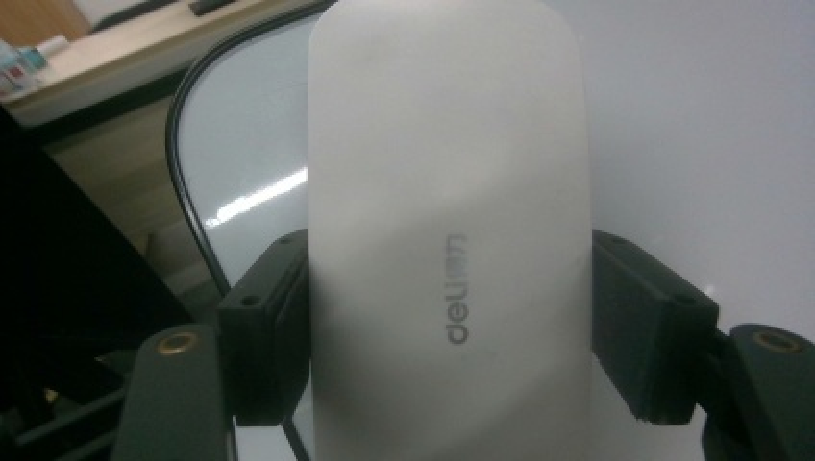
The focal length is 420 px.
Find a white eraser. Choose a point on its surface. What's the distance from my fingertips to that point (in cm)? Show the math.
Where the fingertips would meet: pixel (443, 258), depth ≈ 11.4 cm
White eraser: pixel (446, 193), depth ≈ 8.8 cm
Forward = object depth − fingertip depth = 8.8 − 11.4 = -2.6 cm
Right of the fingertips ≈ -0.1 cm
Down from the fingertips ≈ -1.5 cm
Distance = √(forward² + right² + down²) = √((-2.6)² + (-0.1)² + (-1.5)²) = 3.0 cm
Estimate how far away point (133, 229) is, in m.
1.38
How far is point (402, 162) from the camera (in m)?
0.09
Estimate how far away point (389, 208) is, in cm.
8.8
